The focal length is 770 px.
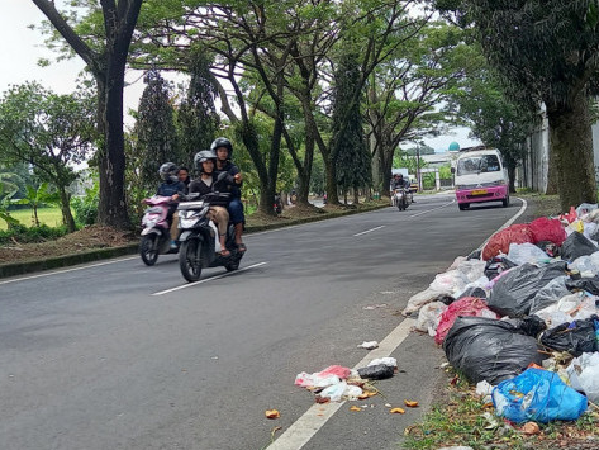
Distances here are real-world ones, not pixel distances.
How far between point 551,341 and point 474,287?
1.89 metres

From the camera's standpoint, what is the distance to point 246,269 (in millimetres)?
11625

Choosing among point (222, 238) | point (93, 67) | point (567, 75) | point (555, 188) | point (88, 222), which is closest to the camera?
point (222, 238)

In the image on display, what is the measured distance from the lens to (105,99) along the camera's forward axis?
688 inches

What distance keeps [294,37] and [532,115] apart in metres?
11.2

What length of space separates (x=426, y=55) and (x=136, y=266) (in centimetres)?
2996

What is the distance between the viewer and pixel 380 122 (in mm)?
47837

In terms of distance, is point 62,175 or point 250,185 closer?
point 62,175

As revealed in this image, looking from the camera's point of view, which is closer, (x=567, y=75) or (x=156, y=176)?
(x=567, y=75)

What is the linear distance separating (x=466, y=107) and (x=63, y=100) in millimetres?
35619

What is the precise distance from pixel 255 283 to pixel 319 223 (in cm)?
1654

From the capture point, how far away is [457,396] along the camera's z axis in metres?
4.50

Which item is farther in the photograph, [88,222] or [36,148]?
[88,222]

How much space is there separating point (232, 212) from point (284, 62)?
59.9 ft

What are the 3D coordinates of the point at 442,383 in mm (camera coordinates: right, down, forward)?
(916, 1014, 4864)

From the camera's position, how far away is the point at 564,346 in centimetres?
494

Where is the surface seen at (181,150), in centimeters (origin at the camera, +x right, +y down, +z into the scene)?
(-401, -255, 2646)

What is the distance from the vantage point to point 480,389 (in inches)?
176

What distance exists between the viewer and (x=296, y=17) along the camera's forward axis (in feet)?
87.0

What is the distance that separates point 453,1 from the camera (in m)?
16.1

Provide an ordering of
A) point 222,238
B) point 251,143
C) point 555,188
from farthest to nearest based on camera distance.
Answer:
1. point 555,188
2. point 251,143
3. point 222,238

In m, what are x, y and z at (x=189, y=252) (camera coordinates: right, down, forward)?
(-1.45, 0.37, 10.25)

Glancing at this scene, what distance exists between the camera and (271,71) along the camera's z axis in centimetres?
3291
